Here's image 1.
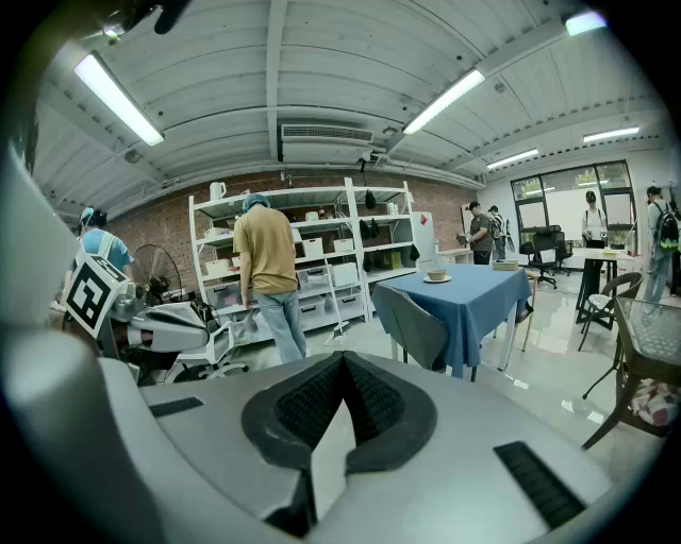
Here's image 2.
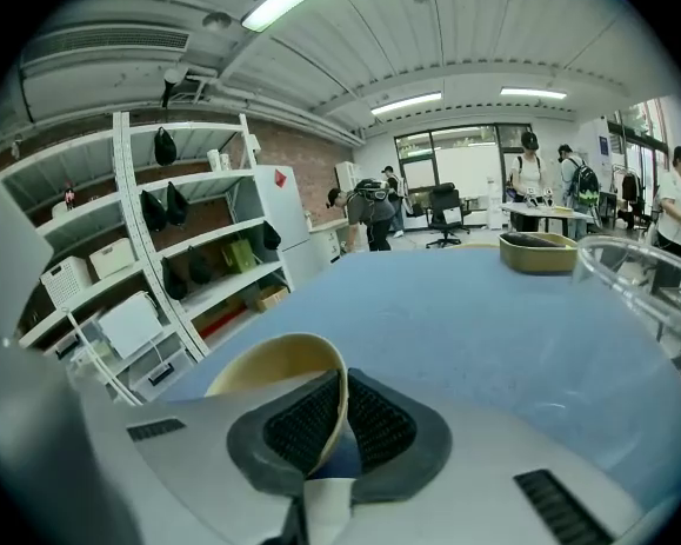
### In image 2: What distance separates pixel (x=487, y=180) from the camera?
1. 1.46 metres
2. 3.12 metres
2

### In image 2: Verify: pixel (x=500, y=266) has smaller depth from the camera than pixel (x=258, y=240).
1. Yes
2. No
1

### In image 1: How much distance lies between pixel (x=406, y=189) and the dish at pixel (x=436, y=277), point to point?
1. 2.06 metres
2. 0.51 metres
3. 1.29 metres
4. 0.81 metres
1

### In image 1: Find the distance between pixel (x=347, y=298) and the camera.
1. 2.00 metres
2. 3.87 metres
1

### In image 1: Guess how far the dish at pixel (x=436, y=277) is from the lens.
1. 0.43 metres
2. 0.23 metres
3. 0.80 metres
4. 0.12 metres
3

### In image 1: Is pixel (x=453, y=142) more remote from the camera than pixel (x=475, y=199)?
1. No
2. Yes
1

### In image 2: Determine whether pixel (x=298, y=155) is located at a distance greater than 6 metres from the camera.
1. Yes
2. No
2

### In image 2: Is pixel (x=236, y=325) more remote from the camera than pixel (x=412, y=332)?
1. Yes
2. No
1

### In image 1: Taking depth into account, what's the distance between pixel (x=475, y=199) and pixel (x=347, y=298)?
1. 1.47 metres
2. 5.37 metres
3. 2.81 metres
2

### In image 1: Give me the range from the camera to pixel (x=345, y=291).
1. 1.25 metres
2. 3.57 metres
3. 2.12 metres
3

